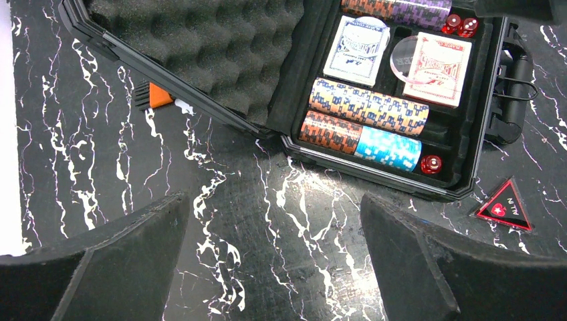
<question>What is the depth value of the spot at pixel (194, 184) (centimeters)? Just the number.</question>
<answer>38.1</answer>
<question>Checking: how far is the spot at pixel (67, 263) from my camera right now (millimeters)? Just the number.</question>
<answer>64</answer>
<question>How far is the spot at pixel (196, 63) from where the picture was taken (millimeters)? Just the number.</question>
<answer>274</answer>
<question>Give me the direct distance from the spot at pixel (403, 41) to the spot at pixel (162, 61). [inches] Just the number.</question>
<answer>11.4</answer>
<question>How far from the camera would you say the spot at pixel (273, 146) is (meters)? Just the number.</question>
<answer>0.384</answer>
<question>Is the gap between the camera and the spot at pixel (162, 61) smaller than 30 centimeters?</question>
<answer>Yes.</answer>
